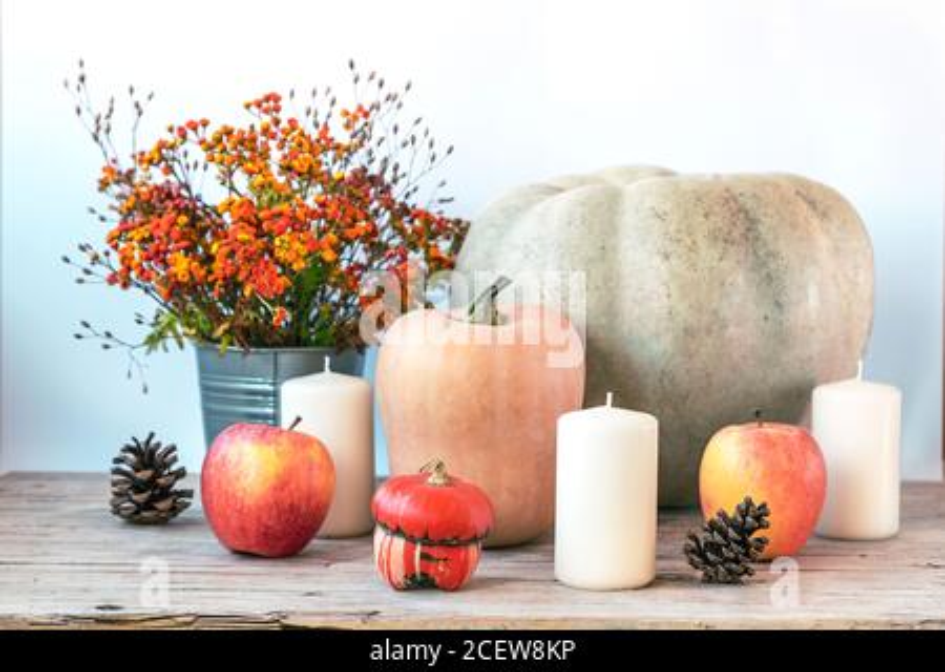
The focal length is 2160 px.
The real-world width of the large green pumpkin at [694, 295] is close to 0.3 meters.
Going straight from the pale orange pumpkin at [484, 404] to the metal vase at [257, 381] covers 0.2 meters.
